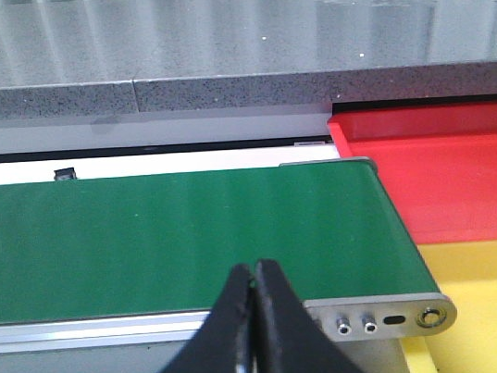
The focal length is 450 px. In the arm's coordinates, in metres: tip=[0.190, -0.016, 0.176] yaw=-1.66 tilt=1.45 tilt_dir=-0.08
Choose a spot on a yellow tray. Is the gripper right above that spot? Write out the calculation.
Yellow tray: pixel (495, 318)
Going straight down, the gripper lands: below the image
Gap right in the image ≈ 0.143 m
Gap up in the image ≈ 0.140 m
Image right, in the arm's axes = (cos(yaw), sin(yaw)) = (cos(-1.66), sin(-1.66)) = (-0.089, -0.996)
Image up, in the arm's axes = (-sin(yaw), cos(yaw)) = (0.996, -0.089)
Move = gap right * image right + gap up * image up = 0.143 * (-0.089, -0.996) + 0.140 * (0.996, -0.089) = (0.127, -0.155) m
New position = tip + move = (0.190, -0.016) + (0.127, -0.155) = (0.317, -0.171) m
Length of the move = sqrt(0.127^2 + (-0.155)^2) = 0.200 m
Lined up (within 0.02 m)? 0.200 >= 0.02, so no
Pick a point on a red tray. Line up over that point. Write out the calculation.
Red tray: pixel (457, 170)
Going straight down, the gripper lands: below the image
Gap right in the image ≈ 0.194 m
Gap up in the image ≈ 0.338 m
Image right, in the arm's axes = (cos(yaw), sin(yaw)) = (cos(-1.66), sin(-1.66)) = (-0.089, -0.996)
Image up, in the arm's axes = (-sin(yaw), cos(yaw)) = (0.996, -0.089)
Move = gap right * image right + gap up * image up = 0.194 * (-0.089, -0.996) + 0.338 * (0.996, -0.089) = (0.319, -0.223) m
New position = tip + move = (0.190, -0.016) + (0.319, -0.223) = (0.509, -0.239) m
Length of the move = sqrt(0.319^2 + (-0.223)^2) = 0.389 m
Lined up before the move (within 0.02 m)? 0.389 >= 0.02, so no
